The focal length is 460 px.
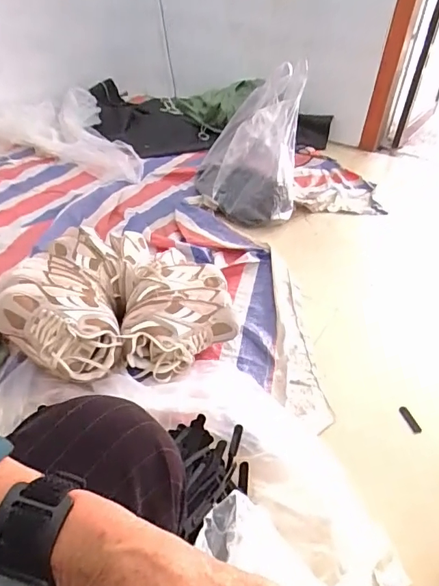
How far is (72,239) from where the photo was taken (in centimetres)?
114.2

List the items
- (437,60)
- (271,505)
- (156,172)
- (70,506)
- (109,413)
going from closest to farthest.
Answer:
(70,506) < (109,413) < (271,505) < (156,172) < (437,60)

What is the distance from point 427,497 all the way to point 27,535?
2.626 ft

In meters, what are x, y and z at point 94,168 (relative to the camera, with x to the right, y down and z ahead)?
(-0.518, -0.513, 1.912)

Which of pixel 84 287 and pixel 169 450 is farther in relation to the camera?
pixel 84 287

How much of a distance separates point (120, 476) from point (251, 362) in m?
0.742

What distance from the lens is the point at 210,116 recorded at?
2.258 meters

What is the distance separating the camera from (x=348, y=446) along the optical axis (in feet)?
3.028

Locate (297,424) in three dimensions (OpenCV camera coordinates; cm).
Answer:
(15.1, 25.3, 89.5)

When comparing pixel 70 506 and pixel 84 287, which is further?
pixel 84 287

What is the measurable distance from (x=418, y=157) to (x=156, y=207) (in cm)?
155.8

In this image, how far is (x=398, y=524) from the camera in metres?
0.807

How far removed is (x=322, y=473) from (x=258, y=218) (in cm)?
91.4

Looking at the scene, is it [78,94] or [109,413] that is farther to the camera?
[78,94]

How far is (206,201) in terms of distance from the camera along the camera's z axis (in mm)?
1575

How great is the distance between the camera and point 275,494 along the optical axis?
2.511 ft

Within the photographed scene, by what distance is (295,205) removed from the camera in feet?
5.437

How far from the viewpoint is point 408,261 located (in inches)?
59.13

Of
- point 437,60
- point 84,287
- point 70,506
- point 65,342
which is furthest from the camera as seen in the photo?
point 437,60

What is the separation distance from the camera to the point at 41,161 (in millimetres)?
1987

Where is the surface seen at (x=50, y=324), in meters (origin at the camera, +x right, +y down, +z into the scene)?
(-0.321, 0.059, 0.882)

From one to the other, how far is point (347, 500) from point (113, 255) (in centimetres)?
69.6

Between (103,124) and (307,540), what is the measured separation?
2.178 m
